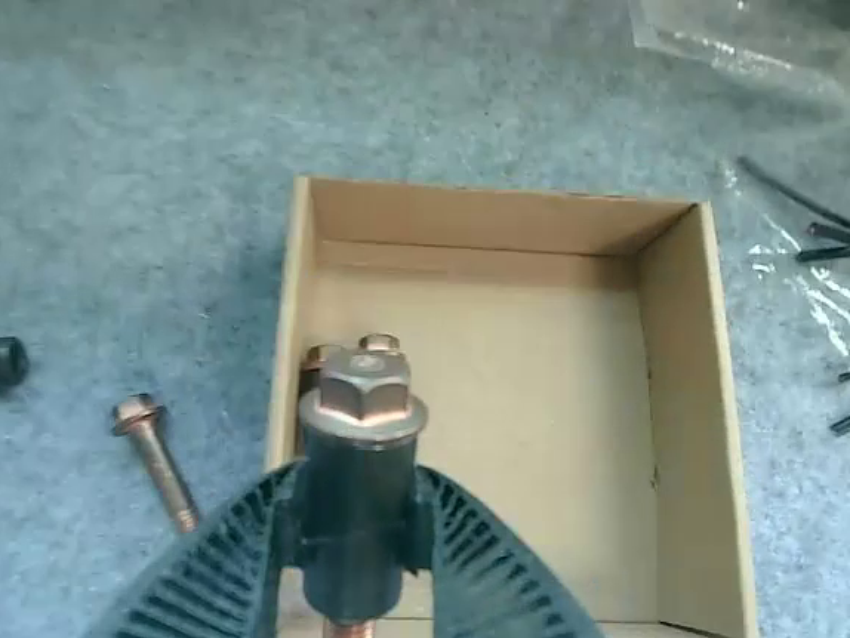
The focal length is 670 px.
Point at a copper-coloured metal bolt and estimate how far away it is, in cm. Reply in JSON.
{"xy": [136, 413], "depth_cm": 23.9}
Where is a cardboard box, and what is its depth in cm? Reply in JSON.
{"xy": [559, 319], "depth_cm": 28.0}
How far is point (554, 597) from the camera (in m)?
0.090
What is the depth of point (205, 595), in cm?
9.0
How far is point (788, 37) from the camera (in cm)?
33.6
